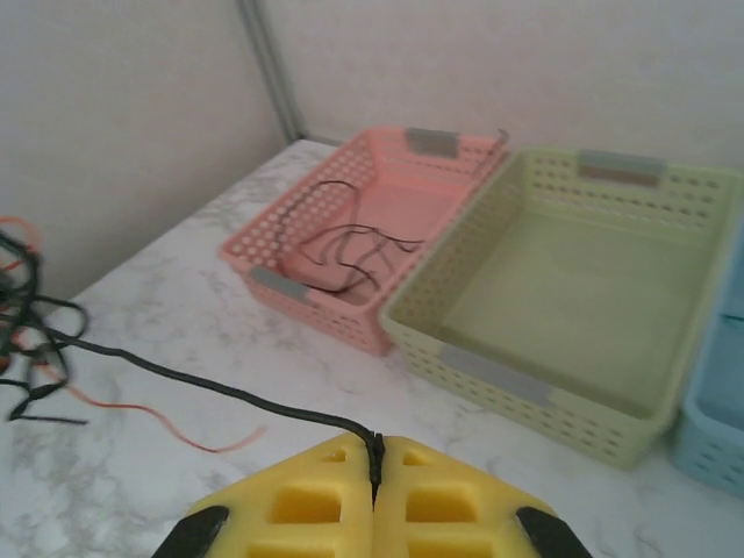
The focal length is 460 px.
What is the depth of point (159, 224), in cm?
76.1
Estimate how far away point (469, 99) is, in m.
0.60
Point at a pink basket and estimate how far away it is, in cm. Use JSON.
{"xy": [414, 177], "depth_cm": 63.5}
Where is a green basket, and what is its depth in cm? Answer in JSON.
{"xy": [556, 308], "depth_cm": 43.8}
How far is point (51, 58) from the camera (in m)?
0.58
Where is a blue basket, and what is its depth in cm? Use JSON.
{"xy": [709, 438], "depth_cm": 25.9}
